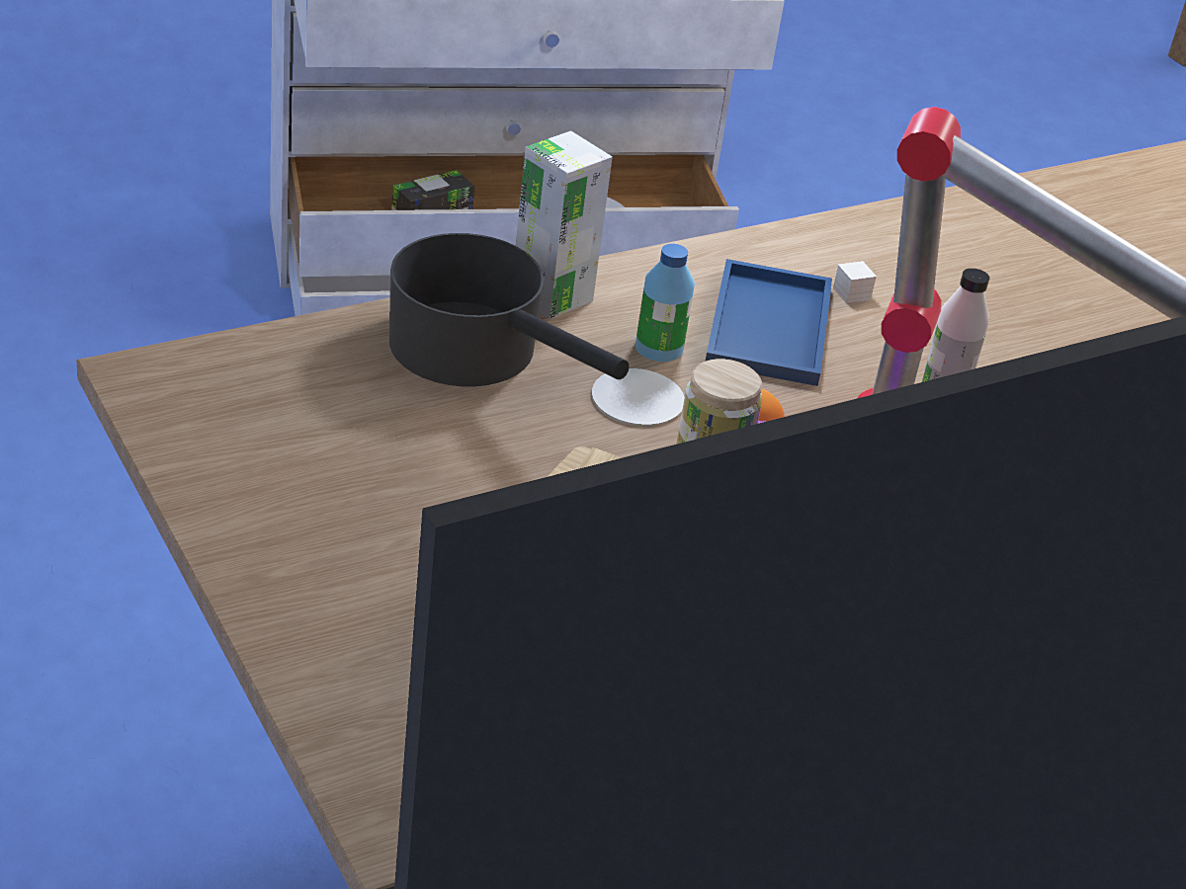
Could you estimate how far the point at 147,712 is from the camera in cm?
276.4

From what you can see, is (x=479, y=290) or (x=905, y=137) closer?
(x=905, y=137)

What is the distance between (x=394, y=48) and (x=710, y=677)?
1947mm

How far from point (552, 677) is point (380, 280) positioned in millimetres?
2441

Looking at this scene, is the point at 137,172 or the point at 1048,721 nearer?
the point at 1048,721

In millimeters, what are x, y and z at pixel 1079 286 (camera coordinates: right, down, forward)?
(618, -200, 2418)

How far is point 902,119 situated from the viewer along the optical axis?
4.525 meters

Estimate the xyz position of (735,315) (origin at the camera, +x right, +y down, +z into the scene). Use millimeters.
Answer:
(170, -154, 2271)

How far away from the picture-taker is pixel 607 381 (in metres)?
2.133

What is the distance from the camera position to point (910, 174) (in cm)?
191.0

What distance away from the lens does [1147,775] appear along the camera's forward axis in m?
1.911

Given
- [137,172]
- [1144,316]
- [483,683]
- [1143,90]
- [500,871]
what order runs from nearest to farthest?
[483,683] < [500,871] < [1144,316] < [137,172] < [1143,90]

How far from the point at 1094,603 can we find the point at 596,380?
2.224ft

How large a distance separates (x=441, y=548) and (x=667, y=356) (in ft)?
3.288

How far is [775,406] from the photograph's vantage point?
2033 mm

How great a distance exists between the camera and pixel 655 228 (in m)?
3.518

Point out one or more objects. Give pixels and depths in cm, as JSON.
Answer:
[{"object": "bottle", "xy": [960, 328], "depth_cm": 209.0}, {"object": "pot", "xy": [474, 289], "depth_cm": 221.6}]

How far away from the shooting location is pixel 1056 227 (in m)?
1.883
